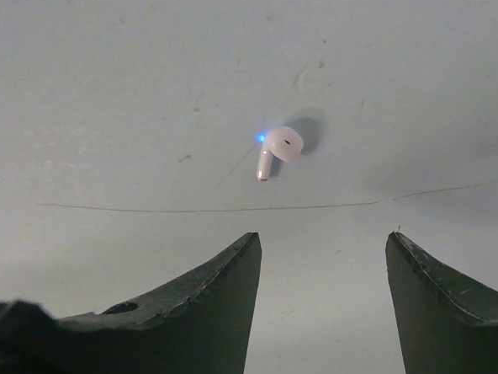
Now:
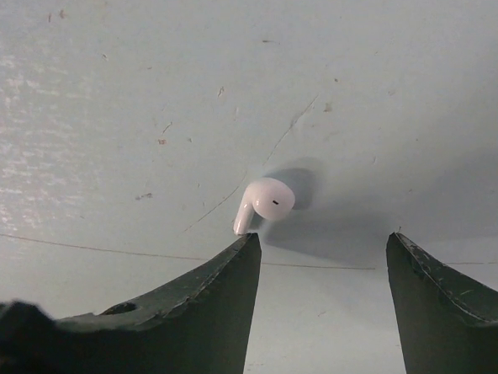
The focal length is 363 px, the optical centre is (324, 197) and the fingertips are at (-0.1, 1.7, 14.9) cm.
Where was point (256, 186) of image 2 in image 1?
[271, 133]
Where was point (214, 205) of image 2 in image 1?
[240, 158]
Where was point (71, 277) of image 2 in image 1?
[130, 239]
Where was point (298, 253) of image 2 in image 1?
[313, 193]
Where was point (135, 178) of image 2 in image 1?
[176, 143]
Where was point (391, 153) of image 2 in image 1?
[376, 95]
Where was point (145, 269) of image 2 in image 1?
[188, 224]
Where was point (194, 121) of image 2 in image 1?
[220, 89]
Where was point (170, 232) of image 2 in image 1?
[207, 188]
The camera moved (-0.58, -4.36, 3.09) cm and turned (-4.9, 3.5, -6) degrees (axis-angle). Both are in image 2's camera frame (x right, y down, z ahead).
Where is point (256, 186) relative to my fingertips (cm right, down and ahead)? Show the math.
Same point in image 1: (271, 133)
Lens distortion: small
Corrected for the turn = (271, 133) rotated by (4.9, -3.5, 6) degrees = (256, 93)
Shift in y = 93 − 186 = -93 px
Pixels from centre = 93 − 197 = -104 px
Depth = (focal length × move down − pixels from centre × move ahead) / shift = (363 × (-4.36) − (-104) × 3.09) / (-93) = (-1582.68 − (-321.36)) / (-93) = -1261.32 / (-93) = 13.6 cm
Right of the camera = (x − centre x) × depth / focal length = (256 − 324) × 13.6 / 363 = -2.5 cm
Down from the camera = (y − centre y) × depth / focal length = (186 − 197) × 13.6 / 363 = -0.4 cm
Offset = (right, down, depth) − fingertips = (-2.5, -0.4, 13.6) − (-0.1, 1.7, 14.9) = (-2.4, -2.1, -1.3) cm
Would the fingertips close on that exact spot? no
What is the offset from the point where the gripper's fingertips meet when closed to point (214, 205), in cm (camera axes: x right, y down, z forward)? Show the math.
Same point in image 1: (240, 158)
Lens distortion: small
Corrected for the turn = (240, 158) rotated by (4.9, -3.5, 6) degrees = (221, 115)
Shift in y = 115 − 205 = -90 px
Pixels from centre = 115 − 197 = -82 px
Depth = (focal length × move down − pixels from centre × move ahead) / shift = (363 × (-4.36) − (-82) × 3.09) / (-90) = (-1582.68 − (-253.38)) / (-90) = -1329.3 / (-90) = 14.8 cm
Right of the camera = (x − centre x) × depth / focal length = (214 − 324) × 14.8 / 363 = -4.5 cm
Down from the camera = (y − centre y) × depth / focal length = (205 − 197) × 14.8 / 363 = 0.3 cm
Offset = (right, down, depth) − fingertips = (-4.5, 0.3, 14.8) − (-0.1, 1.7, 14.9) = (-4.4, -1.4, -0.1) cm
Would the fingertips close on that exact spot? maybe
